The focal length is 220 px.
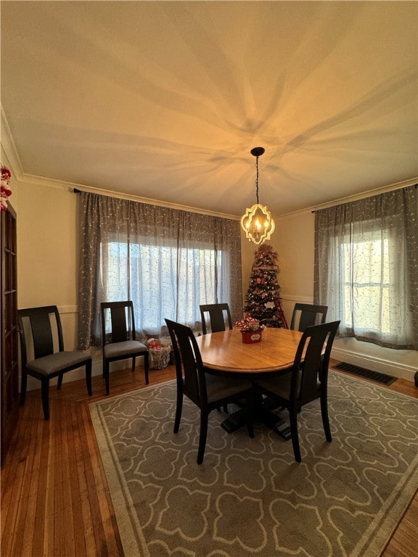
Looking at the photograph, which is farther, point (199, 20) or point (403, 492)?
point (403, 492)

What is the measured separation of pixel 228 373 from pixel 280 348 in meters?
0.63

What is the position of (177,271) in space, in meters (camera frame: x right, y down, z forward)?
(-0.54, -0.12, 3.72)

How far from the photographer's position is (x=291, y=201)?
3721 millimetres

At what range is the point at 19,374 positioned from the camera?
256 cm

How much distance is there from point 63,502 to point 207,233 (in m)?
3.64

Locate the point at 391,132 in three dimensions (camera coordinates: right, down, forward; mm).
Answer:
(1600, -1282, 1910)

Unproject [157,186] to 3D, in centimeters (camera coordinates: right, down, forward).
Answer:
(-71, -128, 304)

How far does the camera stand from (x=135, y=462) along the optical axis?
1.66 m

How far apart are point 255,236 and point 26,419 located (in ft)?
9.48

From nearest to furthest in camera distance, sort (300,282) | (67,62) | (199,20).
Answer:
1. (199,20)
2. (67,62)
3. (300,282)

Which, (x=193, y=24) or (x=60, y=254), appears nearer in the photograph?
(x=193, y=24)

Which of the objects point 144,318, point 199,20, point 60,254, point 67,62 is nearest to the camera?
point 199,20

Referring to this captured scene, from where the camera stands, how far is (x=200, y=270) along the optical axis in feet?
13.2

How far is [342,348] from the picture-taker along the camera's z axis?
3596 mm

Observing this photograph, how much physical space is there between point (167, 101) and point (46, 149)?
1439mm

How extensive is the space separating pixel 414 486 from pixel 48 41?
3.48 m

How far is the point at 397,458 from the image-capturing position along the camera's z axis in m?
1.68

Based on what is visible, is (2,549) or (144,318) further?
(144,318)

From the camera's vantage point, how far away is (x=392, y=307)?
9.87 ft

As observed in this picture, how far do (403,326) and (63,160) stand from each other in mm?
4629

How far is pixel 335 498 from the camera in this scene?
1378mm

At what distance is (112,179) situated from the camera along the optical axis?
2.84m
